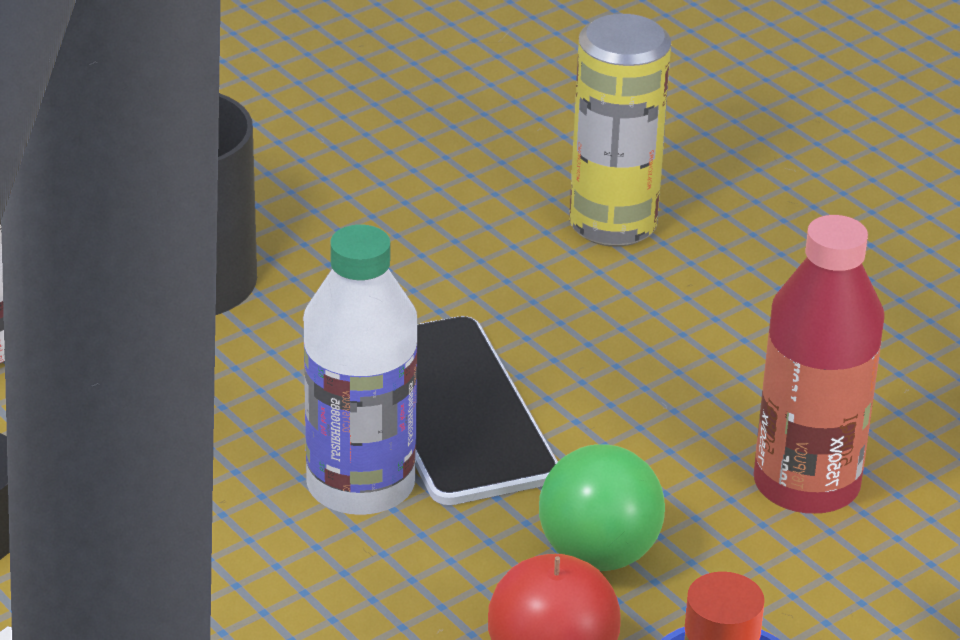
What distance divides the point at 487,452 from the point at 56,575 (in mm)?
501

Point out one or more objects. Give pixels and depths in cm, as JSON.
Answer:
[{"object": "can", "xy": [619, 129], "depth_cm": 162.3}, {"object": "bottle", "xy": [820, 374], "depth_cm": 143.3}]

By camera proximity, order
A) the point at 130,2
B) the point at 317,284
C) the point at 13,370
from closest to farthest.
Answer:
the point at 130,2 → the point at 13,370 → the point at 317,284

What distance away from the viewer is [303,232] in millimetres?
1682

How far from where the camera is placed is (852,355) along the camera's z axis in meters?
1.428

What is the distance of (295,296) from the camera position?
163.1 cm

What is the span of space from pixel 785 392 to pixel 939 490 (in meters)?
0.118

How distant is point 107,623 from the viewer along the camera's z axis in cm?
104.2

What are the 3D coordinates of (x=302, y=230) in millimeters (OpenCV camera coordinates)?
(-106, -53, 1684)

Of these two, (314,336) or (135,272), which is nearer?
(135,272)

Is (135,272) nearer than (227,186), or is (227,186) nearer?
(135,272)

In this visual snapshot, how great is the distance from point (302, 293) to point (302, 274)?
0.061 ft

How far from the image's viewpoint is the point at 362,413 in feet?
4.720

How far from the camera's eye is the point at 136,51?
933 mm

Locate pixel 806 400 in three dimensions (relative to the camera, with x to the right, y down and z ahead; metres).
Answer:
(0.167, 0.041, 1.445)

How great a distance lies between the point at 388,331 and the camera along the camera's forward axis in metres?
1.417

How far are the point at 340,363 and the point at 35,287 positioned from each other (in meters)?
0.449

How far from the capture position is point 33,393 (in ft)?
3.292
